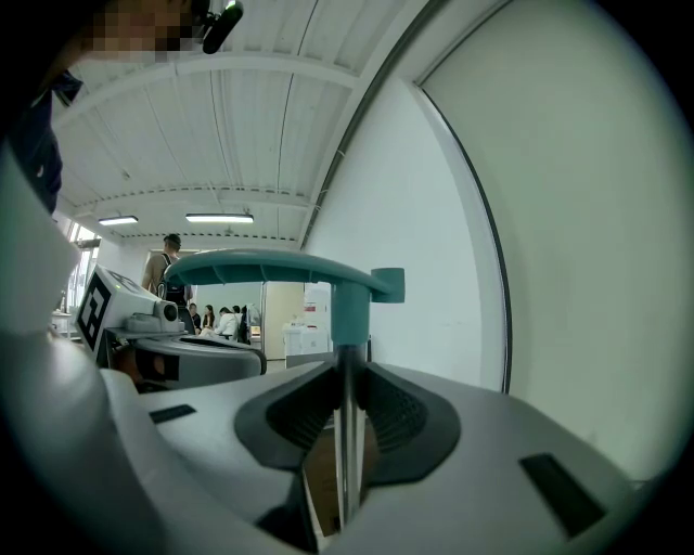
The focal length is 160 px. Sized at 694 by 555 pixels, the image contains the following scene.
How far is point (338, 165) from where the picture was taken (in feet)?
6.244

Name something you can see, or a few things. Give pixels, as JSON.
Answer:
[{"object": "teal grip", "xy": [271, 269]}]

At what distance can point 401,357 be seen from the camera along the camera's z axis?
681mm

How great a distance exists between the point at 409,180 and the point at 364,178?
1.896ft

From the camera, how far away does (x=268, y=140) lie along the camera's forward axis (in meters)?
1.526

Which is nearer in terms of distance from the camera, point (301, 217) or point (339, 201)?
point (339, 201)

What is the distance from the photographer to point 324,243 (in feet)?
7.368

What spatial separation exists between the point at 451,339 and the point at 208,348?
60.1 cm

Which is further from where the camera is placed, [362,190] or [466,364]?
[362,190]

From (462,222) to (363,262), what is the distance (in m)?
0.710

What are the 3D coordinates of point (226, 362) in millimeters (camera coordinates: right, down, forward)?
(-88, 62, 93)

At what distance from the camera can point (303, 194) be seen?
8.718 ft

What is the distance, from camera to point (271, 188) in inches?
93.97

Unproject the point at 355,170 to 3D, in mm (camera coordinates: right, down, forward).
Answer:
(58, -981, 1350)

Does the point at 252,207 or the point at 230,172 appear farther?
the point at 252,207

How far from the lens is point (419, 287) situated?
627mm

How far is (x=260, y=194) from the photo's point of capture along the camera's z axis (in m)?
2.424

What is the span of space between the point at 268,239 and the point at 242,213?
4.524 ft
